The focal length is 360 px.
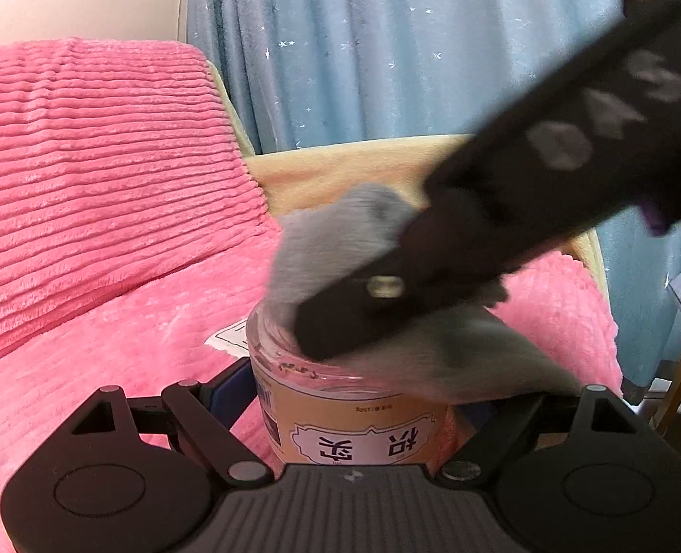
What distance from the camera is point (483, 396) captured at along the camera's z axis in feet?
0.29

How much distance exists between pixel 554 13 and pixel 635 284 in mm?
522

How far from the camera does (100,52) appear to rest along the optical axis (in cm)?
40.6

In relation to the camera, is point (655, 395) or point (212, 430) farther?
point (655, 395)

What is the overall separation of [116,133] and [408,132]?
520 millimetres

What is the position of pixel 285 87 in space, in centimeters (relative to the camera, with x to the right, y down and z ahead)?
(-12.8, -42.8, 73.7)

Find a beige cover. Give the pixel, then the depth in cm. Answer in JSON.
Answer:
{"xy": [355, 172], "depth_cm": 55.8}

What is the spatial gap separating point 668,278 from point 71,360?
88.8cm

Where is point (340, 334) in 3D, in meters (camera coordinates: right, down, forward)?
(0.000, 0.015, 0.091)

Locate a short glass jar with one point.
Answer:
(355, 419)

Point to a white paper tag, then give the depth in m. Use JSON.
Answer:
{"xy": [229, 339], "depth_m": 0.283}

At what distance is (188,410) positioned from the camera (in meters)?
0.08

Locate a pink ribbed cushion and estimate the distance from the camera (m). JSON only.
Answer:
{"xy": [88, 167], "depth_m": 0.376}

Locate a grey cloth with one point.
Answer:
(335, 225)

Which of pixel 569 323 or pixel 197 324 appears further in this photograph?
pixel 197 324

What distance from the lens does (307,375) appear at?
10.1 cm

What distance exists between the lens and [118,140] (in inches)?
16.61

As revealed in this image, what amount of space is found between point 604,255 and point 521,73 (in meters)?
0.37

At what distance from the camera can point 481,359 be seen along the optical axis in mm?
88

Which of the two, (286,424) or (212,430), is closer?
(212,430)

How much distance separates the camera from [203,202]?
21.70 inches

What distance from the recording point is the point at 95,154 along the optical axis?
38.8 centimetres
